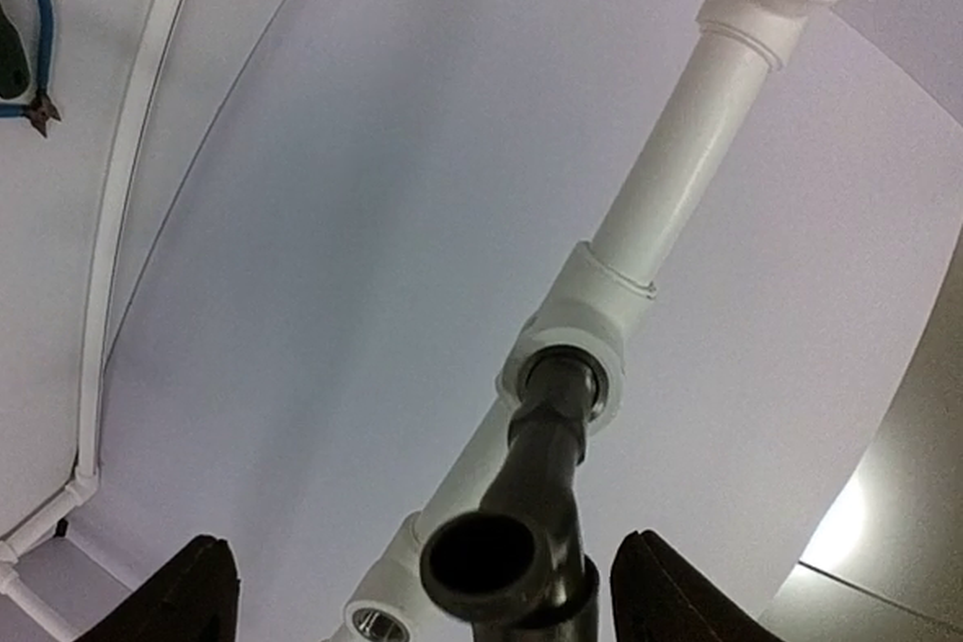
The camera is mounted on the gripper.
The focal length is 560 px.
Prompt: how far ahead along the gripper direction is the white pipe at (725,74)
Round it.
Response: around 9 centimetres

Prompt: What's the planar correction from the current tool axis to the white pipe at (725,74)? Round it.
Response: right by 9 centimetres and up by 8 centimetres

